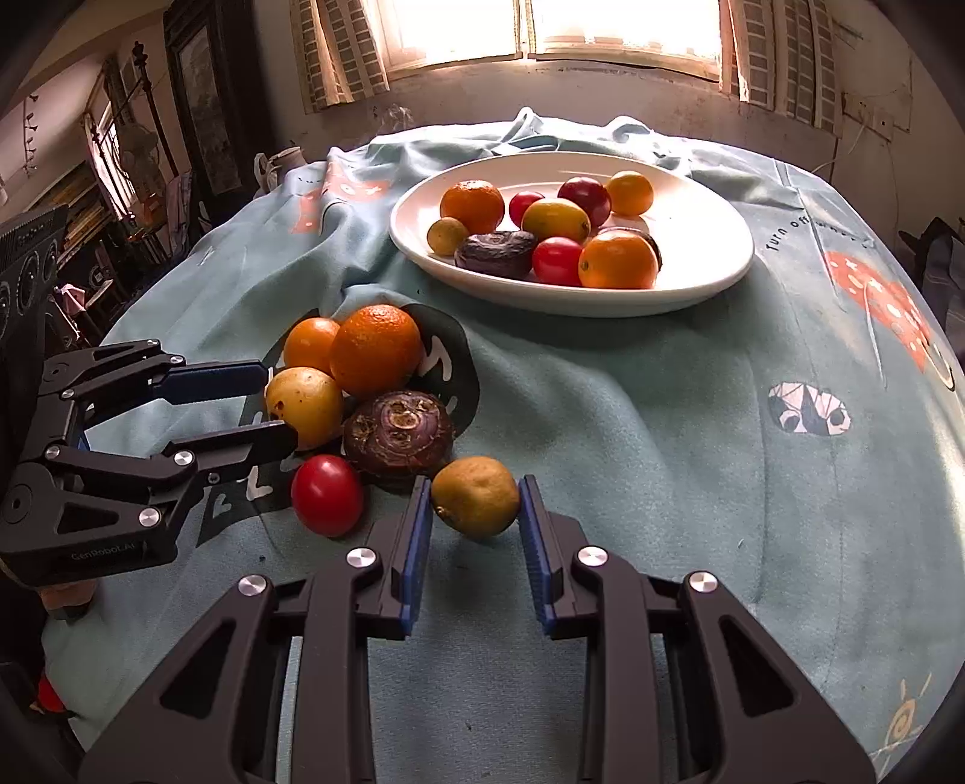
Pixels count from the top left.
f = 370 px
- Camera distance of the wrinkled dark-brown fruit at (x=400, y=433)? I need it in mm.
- 135 mm
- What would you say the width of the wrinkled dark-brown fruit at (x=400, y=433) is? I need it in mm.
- 42 mm
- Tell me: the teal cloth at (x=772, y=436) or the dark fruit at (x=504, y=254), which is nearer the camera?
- The teal cloth
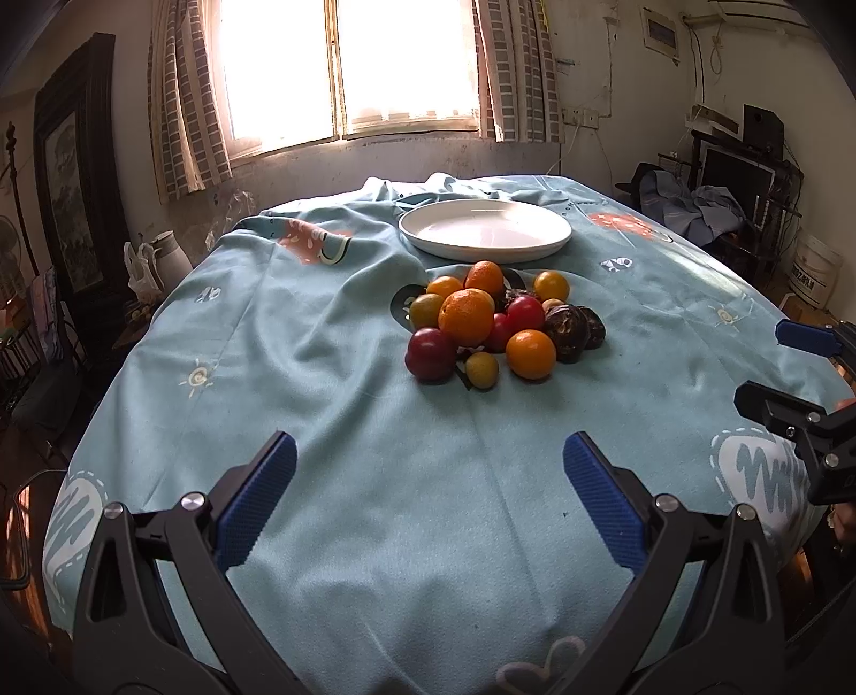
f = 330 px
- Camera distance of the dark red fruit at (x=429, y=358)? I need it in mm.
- 240 mm
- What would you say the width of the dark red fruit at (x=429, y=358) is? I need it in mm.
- 37 mm
